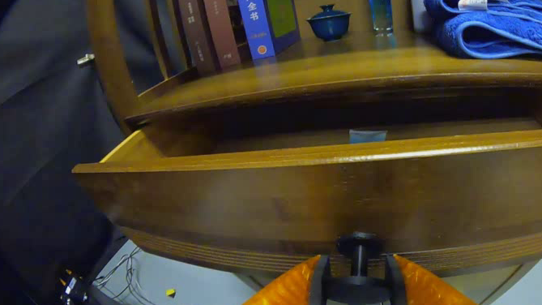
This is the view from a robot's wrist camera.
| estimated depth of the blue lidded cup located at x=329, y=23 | 14 inches |
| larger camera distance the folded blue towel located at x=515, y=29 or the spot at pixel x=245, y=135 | The spot at pixel x=245, y=135 |
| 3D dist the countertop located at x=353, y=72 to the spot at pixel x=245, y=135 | 8 inches |
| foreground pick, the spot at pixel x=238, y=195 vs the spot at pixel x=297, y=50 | The spot at pixel x=238, y=195 |
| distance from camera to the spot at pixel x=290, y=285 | 4 inches |
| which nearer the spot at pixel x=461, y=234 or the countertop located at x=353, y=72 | The spot at pixel x=461, y=234 |
